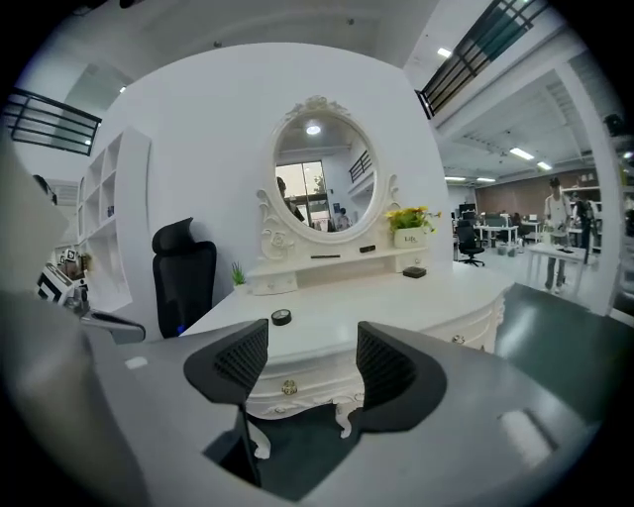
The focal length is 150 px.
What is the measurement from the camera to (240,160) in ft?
2.141

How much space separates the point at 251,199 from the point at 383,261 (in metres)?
0.684

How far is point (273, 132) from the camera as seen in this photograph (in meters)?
0.564

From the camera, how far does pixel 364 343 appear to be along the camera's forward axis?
0.262ft

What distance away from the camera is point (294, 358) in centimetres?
23.4

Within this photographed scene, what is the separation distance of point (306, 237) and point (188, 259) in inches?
24.07

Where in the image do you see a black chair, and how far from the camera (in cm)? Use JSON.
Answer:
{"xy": [185, 278], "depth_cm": 60.9}

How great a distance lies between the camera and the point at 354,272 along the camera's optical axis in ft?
2.082

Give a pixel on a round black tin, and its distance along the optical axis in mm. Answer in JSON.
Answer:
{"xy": [279, 318], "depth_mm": 328}

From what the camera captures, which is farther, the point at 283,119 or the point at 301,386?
the point at 283,119

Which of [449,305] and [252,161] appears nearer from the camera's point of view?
[449,305]

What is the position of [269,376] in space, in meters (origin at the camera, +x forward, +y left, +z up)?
(0.239, 0.090, -0.255)

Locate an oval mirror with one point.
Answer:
(319, 169)

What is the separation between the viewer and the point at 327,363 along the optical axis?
0.249 metres

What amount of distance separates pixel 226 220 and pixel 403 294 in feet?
2.717

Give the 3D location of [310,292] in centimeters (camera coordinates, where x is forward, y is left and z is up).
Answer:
(51.0, 1.5, -15.2)

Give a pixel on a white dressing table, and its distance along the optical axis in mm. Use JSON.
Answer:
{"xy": [378, 304], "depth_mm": 357}

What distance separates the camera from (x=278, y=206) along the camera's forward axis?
0.599m

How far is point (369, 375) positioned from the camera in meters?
0.069

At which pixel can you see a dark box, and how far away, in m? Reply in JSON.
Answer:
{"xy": [415, 272], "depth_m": 0.468}

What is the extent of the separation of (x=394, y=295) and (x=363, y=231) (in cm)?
31.6

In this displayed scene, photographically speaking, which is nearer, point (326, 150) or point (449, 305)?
point (449, 305)
